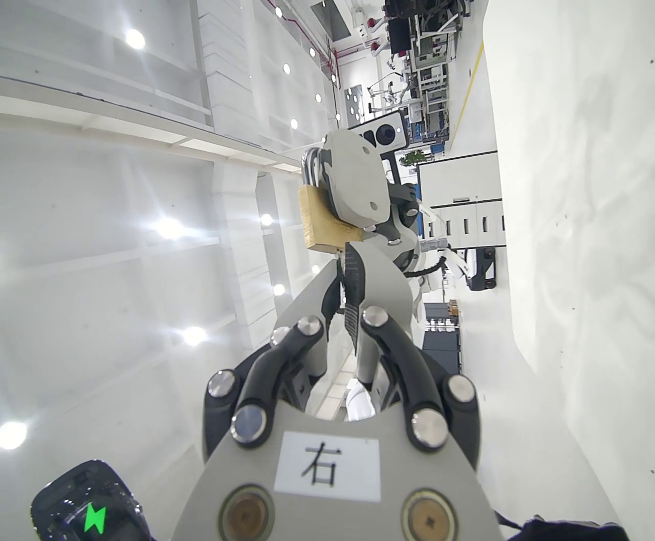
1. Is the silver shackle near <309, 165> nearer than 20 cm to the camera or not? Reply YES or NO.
YES
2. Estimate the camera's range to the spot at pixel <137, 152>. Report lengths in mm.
The camera is 2645 mm from the spot at pixel <137, 152>.
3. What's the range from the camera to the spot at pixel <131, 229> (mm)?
Roughly 2600 mm from the viewpoint.
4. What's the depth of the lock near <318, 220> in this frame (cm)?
Close to 12.4 cm.
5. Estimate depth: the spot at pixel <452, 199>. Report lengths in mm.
About 1676 mm from the camera.
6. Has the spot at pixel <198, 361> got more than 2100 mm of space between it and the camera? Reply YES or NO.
YES
